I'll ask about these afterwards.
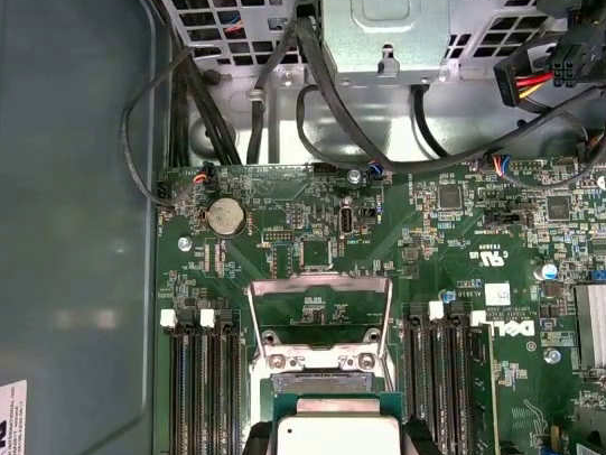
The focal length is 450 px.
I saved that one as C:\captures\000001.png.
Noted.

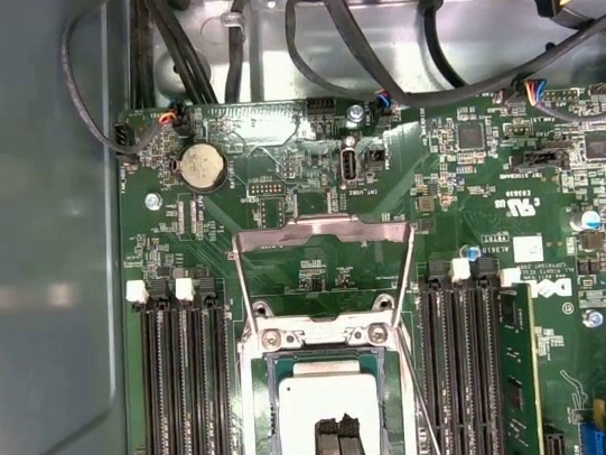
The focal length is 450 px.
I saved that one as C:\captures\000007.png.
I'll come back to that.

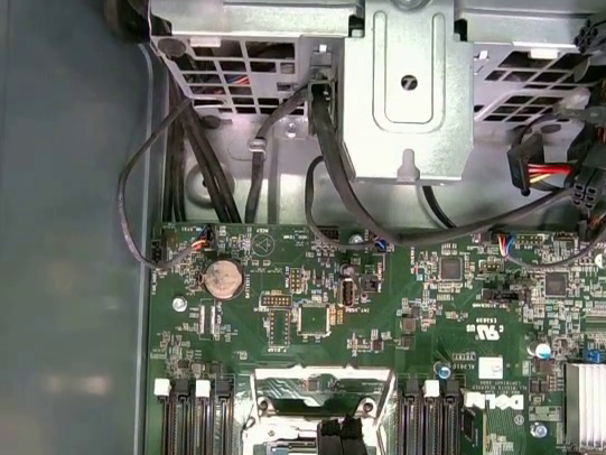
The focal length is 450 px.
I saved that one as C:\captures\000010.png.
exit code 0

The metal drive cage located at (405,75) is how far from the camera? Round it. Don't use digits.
Seventeen centimetres.
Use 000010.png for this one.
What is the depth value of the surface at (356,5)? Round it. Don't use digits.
Seventeen centimetres.
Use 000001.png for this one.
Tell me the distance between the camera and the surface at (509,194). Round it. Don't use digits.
Twenty-four centimetres.
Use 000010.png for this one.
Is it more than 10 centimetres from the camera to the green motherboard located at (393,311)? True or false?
True.
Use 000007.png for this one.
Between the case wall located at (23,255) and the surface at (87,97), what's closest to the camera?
The case wall located at (23,255).
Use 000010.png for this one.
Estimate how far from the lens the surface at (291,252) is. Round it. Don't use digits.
Twenty-four centimetres.
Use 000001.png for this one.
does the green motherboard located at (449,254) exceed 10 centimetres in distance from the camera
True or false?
True.
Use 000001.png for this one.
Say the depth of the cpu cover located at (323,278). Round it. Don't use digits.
Twenty-three centimetres.
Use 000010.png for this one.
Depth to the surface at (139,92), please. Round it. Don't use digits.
Twenty-three centimetres.
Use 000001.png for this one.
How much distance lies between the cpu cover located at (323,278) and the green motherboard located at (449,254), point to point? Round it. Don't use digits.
Seven centimetres.
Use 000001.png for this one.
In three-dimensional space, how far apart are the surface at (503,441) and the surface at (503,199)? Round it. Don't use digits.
Thirteen centimetres.
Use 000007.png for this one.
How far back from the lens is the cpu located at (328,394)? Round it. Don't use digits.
Nineteen centimetres.
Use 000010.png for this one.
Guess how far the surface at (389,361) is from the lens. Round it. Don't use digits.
Twenty-four centimetres.
